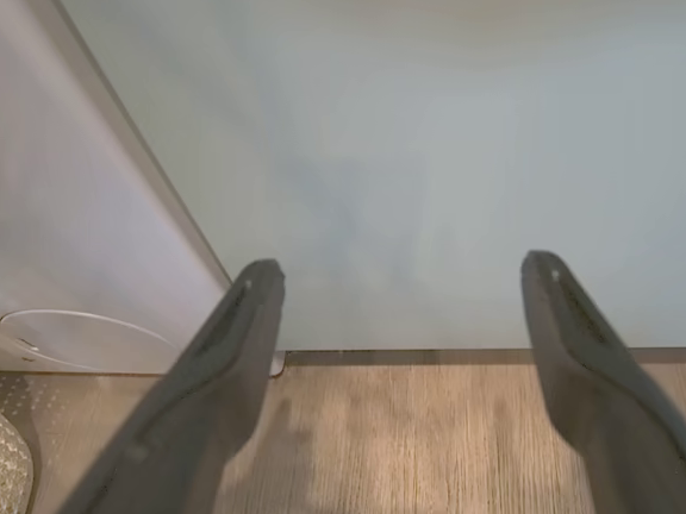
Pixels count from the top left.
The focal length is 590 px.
pixel column 528, row 231 depth estimate = 237 millimeters
camera depth of the pale green cabinet door at column 596, row 69 = 159 millimeters
nearer of pixel column 671, row 258 and pixel column 380, row 500 = pixel column 671, row 258
depth to pixel column 431, row 123 = 184 millimeters
sensor-to-pixel column 623, row 374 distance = 75 millimeters
